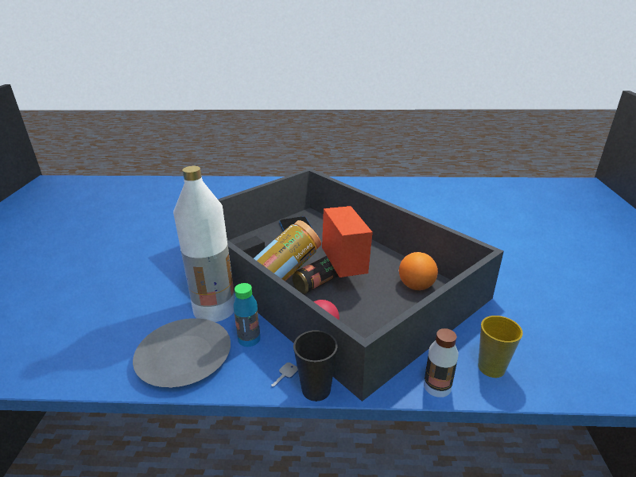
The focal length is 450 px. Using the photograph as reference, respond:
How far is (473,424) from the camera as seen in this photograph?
155.6cm

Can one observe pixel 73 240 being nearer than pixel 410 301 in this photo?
No

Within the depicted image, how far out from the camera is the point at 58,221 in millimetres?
1277

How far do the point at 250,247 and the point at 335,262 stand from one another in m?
0.225

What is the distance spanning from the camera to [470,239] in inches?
36.60

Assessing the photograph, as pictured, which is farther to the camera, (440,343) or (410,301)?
(410,301)

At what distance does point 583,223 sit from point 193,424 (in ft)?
4.606

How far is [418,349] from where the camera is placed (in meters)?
0.798

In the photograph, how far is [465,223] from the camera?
48.62 inches

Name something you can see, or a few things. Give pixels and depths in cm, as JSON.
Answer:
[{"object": "plate", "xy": [181, 352], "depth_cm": 82.2}, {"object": "cup", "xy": [495, 349], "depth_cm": 72.7}, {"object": "bottle", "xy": [246, 316], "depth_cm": 80.0}, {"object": "box", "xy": [346, 241], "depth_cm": 88.3}]

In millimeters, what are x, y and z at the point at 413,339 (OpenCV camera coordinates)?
(163, 173, 766)

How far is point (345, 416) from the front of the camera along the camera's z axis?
0.727 metres

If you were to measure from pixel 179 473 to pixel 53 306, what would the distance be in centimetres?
77.4

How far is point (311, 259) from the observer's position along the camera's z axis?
1085 millimetres

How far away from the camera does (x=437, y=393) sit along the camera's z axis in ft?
2.395

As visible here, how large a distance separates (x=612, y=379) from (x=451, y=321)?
0.907 ft

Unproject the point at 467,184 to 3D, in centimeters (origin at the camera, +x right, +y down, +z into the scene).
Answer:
(49.2, -17.9, 146.5)
